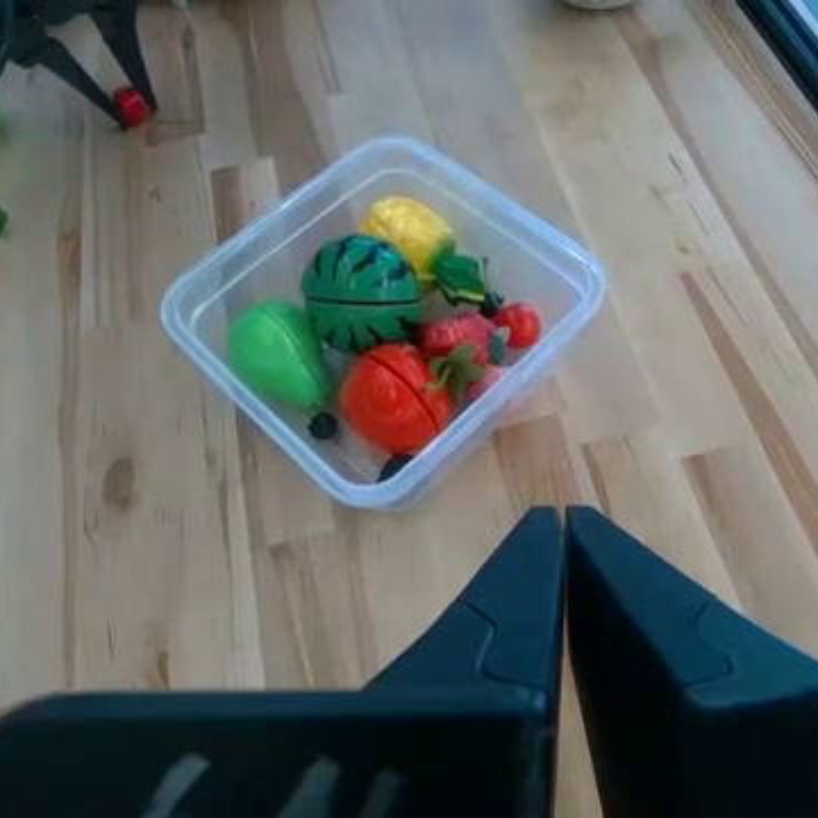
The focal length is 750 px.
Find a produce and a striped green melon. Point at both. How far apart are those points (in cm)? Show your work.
Produce: at (273, 348), depth ≈ 37.5 cm
Striped green melon: at (360, 282), depth ≈ 36.7 cm
Difference in the image plane ≈ 5.5 cm
Depth difference = 37.5 − 36.7 = 0.8 cm
Straight-line distance = √(difference in the image plane² + depth difference²) = √(5.5² + 0.8²) = 5.6 cm
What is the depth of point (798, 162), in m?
0.473
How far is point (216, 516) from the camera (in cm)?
38.0
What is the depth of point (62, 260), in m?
0.463
